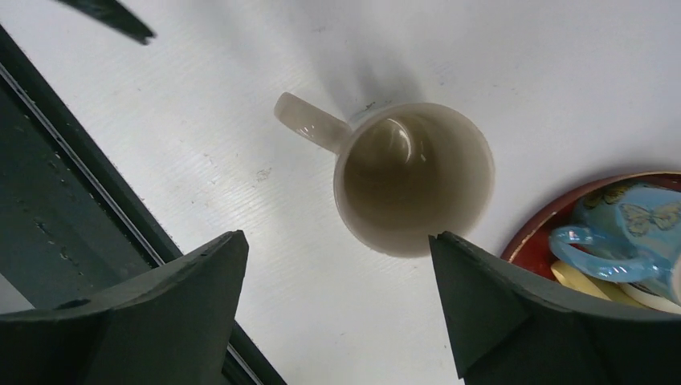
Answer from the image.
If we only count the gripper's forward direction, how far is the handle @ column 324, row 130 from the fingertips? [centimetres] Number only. 7.3
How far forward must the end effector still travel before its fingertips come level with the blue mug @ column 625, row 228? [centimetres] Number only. 7.8
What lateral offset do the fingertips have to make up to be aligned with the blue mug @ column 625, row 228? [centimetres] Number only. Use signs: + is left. -24.8
